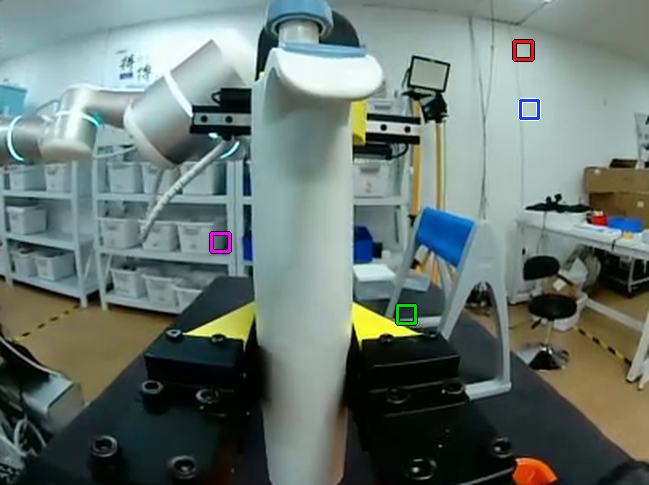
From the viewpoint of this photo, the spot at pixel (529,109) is 2.60 m away.
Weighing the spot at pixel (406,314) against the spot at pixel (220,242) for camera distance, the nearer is the spot at pixel (406,314).
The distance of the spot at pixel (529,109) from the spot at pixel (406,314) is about 2.86 m.
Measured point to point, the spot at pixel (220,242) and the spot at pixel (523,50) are 3.28 m apart.
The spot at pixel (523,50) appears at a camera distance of 2.49 m.
